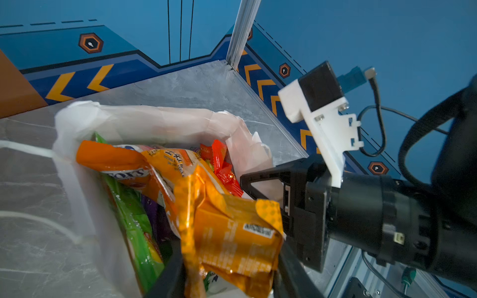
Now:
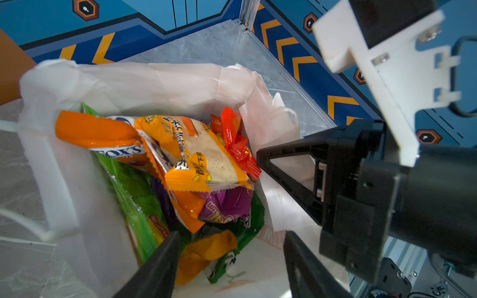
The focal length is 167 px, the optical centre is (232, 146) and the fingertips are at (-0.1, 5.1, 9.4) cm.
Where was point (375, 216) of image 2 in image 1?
[316, 220]
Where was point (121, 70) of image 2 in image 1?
[133, 109]
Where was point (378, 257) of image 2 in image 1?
[321, 250]
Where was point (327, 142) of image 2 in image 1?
[290, 170]
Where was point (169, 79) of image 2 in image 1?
[170, 117]
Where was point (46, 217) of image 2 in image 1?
[75, 226]
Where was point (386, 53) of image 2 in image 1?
[322, 114]
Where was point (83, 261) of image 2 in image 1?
[100, 263]
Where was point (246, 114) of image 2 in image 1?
[231, 145]
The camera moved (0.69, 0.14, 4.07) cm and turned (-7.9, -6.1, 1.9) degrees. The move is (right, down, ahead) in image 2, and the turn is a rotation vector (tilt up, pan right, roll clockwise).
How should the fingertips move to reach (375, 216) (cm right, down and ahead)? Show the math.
Match in image 1: (316, 220)
Lens distortion: small
Without the rotation = (316, 220) rotated by (7.9, 6.1, -1.9) degrees = (337, 194)
Shift in x = 337 - 375 = -38 px
Pixels from centre = 337 - 232 = 105 px
Depth = (focal length · move right - pixels from centre · move ahead) / shift = (167 · 0.69 - 105 · 4.07) / (-38) = (115.23 - 427.35) / (-38) = -312.12 / (-38) = 8.2 cm
Right of the camera = (x - centre x) · depth / focal length = (375 - 232) · 8.2 / 167 = 7.0 cm
Down from the camera = (y - centre y) · depth / focal length = (216 - 146) · 8.2 / 167 = 3.4 cm
From the fingertips = (right, down, depth) - fingertips = (7.0, 3.4, 8.2) - (-0.1, 5.1, 9.4) = (7.1, -1.7, -1.2) cm
Between the fingers? no
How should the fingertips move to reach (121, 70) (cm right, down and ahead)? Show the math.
Match in image 1: (133, 109)
Lens distortion: small
Without the rotation = (133, 109) rotated by (7.9, 6.1, -1.9) degrees = (151, 90)
Shift in x = 151 - 121 = 30 px
Pixels from centre = 151 - 232 = -81 px
Depth = (focal length · move right - pixels from centre · move ahead) / shift = (167 · 0.69 - (-81) · 4.07) / 30 = (115.23 - (-329.67)) / 30 = 444.9 / 30 = 14.8 cm
Right of the camera ≈ -9.8 cm
Down from the camera ≈ -6.2 cm
From the fingertips = (right, down, depth) - fingertips = (-9.8, -6.2, 14.8) - (-0.1, 5.1, 9.4) = (-9.7, -11.3, 5.4) cm
Between the fingers? no
